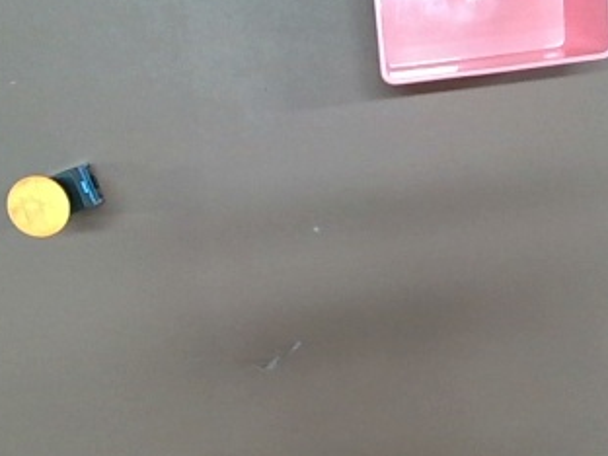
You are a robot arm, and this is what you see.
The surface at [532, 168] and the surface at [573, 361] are 0.153 m apart.
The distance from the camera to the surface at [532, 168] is 0.542 m.
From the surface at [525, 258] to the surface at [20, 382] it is 0.395 m.
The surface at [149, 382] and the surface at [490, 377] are 0.262 m apart.
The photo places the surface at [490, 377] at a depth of 0.572 m.
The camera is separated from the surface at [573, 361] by 0.568 m.
